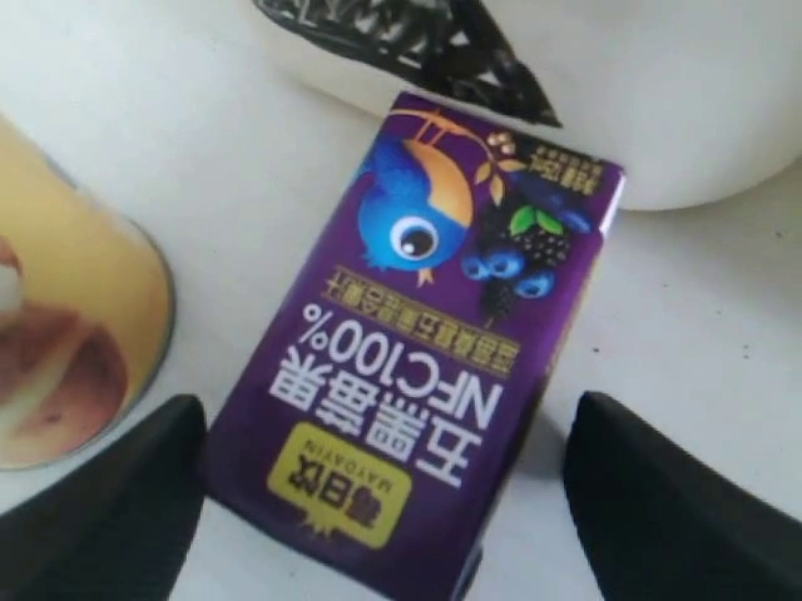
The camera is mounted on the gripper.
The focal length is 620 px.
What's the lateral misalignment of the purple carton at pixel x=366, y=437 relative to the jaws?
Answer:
0.5 centimetres to the left.
